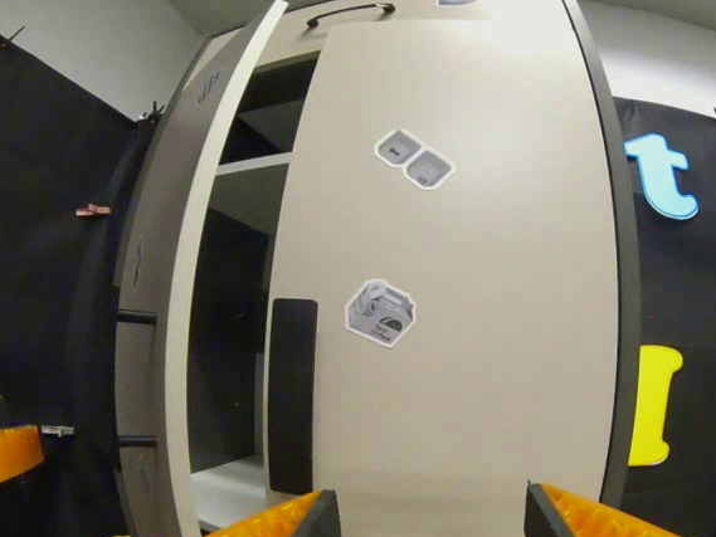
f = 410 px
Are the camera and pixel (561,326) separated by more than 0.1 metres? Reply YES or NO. YES
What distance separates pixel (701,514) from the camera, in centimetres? 50.9 centimetres
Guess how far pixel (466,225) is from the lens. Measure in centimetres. 27.6 centimetres
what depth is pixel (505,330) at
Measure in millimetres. 252 millimetres
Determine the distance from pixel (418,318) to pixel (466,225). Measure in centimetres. 8.2 centimetres
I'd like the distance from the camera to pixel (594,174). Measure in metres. 0.262 metres
